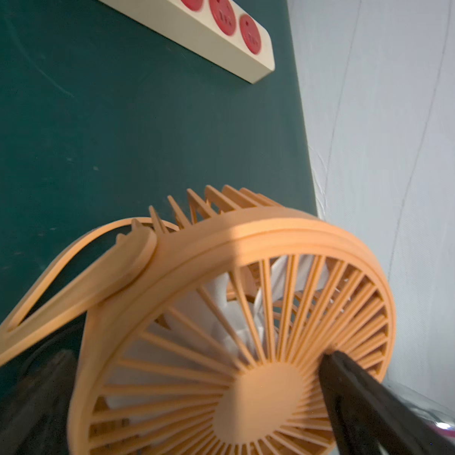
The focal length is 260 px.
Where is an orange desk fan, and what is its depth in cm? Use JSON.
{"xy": [195, 378], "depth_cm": 8.0}
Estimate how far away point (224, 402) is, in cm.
8.6
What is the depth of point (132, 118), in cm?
19.3
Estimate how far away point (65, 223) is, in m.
0.147
